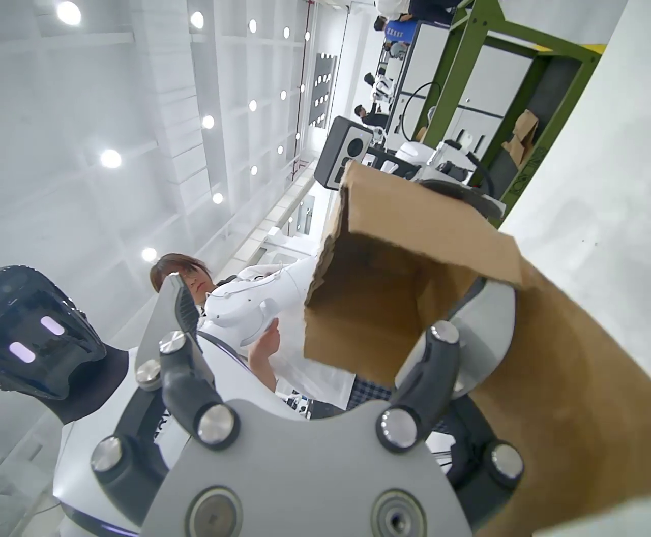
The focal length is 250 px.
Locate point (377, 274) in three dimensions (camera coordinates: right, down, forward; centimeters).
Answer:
(4.2, 1.1, 17.2)

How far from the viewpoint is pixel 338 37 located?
5.14 m

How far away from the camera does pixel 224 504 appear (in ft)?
0.15

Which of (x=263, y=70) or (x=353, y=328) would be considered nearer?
(x=353, y=328)

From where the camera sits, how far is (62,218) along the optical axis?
9.079 ft

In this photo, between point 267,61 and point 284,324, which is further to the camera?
point 267,61

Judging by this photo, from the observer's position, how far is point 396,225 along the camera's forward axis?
0.323 ft

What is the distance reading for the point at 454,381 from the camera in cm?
6.8

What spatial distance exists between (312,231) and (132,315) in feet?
13.06

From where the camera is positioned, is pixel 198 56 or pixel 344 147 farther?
pixel 198 56

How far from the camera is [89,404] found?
331 mm

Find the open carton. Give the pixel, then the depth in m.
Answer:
[407, 229], 0.098 m

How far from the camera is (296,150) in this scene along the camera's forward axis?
21.738 feet

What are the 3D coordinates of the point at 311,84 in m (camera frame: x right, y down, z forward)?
(-0.163, -4.269, 5.789)

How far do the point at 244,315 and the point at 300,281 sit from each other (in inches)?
5.35

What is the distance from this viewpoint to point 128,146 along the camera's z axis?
3.24 meters

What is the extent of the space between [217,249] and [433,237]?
5.46 meters

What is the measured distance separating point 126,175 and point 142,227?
0.80m
